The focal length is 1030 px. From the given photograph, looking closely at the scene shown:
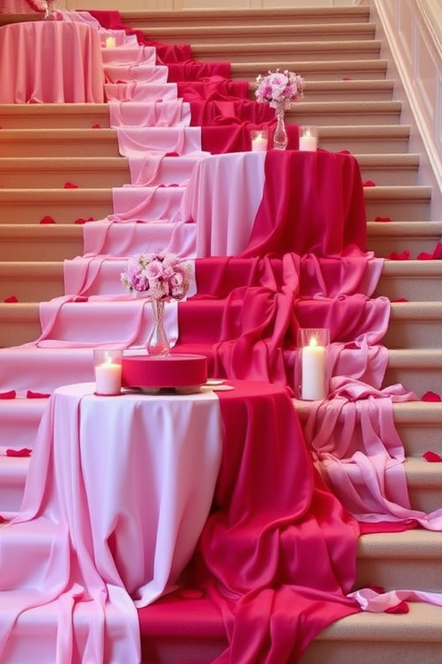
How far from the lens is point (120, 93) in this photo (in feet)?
19.9

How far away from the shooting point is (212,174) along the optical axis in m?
4.29

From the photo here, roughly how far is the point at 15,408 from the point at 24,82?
120 inches

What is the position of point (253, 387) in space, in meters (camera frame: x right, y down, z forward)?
(0.10, 0.17, 3.18)

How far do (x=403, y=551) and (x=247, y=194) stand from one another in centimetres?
179

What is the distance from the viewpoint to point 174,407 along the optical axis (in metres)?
2.77

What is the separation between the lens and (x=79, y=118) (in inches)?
226

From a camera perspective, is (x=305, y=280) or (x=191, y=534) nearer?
(x=191, y=534)

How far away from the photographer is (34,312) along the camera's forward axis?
13.1 feet

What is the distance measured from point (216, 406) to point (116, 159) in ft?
8.60

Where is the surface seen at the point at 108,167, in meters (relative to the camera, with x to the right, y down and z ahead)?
(-0.57, -0.82, 5.19)

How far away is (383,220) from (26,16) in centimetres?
339

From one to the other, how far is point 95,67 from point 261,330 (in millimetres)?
2907

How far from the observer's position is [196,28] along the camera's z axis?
7.06 meters

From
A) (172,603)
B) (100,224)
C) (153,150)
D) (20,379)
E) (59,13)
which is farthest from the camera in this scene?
(59,13)

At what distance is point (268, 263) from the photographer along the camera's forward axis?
4.08 metres

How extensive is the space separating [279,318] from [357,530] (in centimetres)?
102

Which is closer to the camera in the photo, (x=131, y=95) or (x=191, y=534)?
(x=191, y=534)

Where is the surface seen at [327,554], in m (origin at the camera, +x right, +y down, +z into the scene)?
(0.30, 0.62, 2.86)

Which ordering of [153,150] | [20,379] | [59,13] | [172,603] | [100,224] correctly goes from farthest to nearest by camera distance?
[59,13] → [153,150] → [100,224] → [20,379] → [172,603]

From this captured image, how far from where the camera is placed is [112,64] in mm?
6453

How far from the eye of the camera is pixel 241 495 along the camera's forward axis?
2.94 meters

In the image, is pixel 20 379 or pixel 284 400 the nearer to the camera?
pixel 284 400
